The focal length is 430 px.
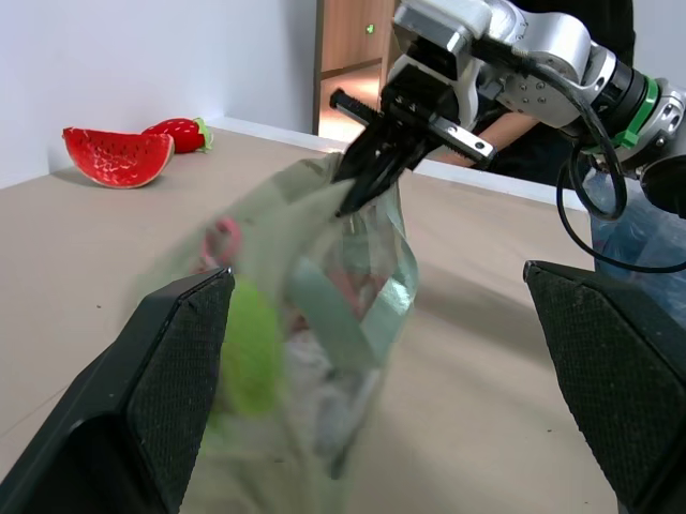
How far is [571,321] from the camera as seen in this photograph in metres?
0.08

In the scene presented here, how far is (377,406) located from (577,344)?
0.24 meters

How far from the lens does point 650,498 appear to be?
0.212 ft

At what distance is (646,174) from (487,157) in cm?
15.9

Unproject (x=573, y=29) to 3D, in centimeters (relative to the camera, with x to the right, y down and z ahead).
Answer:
(14.8, -14.8, 27.5)

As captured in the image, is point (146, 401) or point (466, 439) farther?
point (466, 439)

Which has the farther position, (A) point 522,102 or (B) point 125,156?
(B) point 125,156

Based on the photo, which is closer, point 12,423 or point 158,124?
point 12,423

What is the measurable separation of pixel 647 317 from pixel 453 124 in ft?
0.69

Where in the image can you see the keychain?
(251, 353)

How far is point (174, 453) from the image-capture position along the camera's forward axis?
0.222 ft

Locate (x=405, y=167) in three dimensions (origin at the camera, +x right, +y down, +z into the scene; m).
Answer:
(0.038, -0.057, 0.271)

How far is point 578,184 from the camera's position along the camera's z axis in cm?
35.4

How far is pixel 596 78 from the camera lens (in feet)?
0.93

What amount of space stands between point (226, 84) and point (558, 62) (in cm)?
78.4

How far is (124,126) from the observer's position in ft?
2.39

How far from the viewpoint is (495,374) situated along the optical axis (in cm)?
33.8

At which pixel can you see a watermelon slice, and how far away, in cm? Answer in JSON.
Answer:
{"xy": [116, 155], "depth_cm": 58.9}

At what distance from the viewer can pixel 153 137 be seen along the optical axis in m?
0.59
